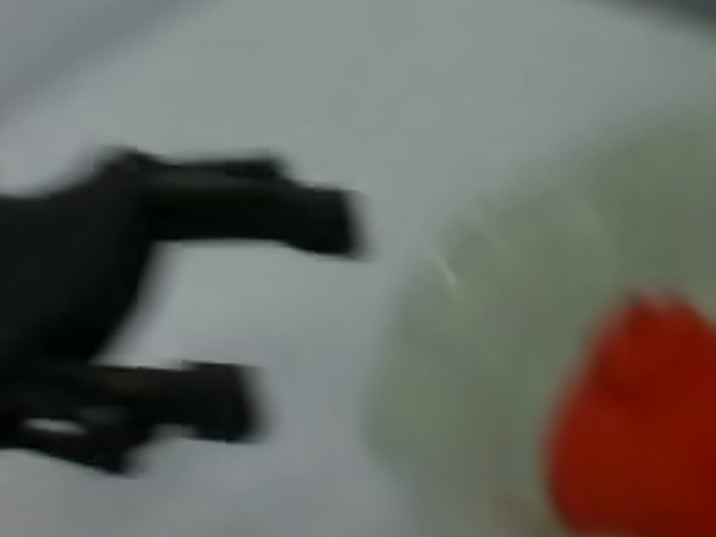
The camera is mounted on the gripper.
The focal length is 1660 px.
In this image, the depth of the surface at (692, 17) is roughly 75.6 cm.
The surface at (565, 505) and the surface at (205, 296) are 24.0 cm apart.
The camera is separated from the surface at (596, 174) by 60.1 cm.
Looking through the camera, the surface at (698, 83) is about 69.0 cm away.
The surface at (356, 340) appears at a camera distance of 64.6 cm.
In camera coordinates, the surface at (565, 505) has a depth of 50.6 cm.
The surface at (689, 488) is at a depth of 48.4 cm.
